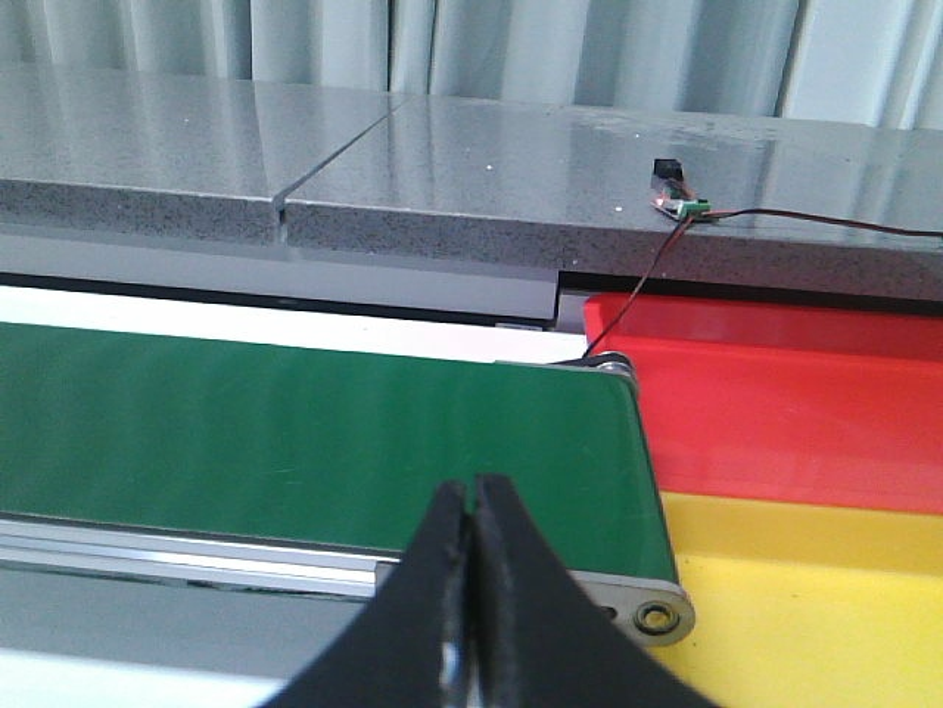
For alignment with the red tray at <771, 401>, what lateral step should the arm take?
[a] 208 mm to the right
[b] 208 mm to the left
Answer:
[a]
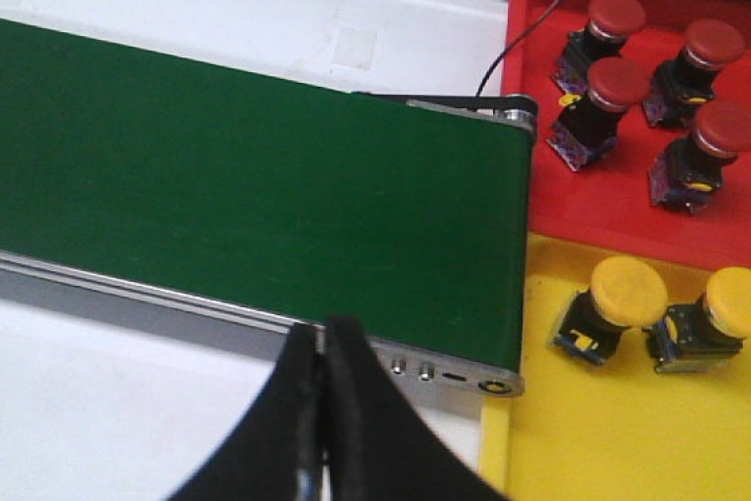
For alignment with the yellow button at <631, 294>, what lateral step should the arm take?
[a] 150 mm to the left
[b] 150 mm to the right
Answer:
[b]
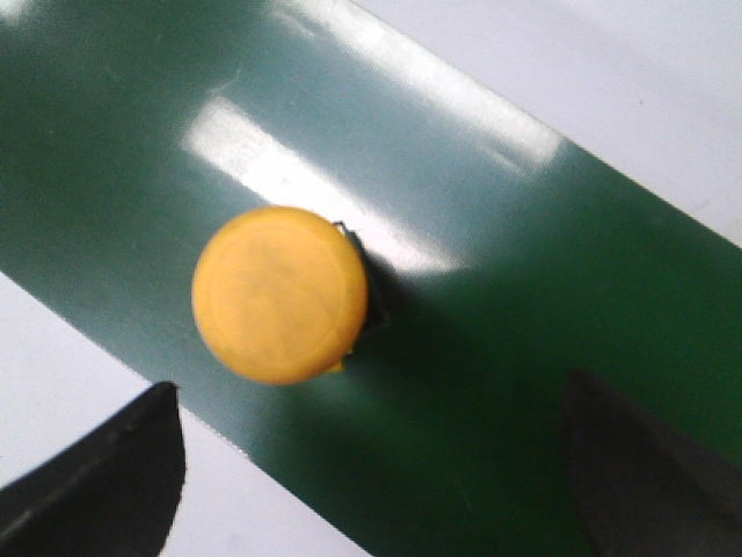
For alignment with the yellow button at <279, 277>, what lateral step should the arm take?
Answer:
20 mm to the left
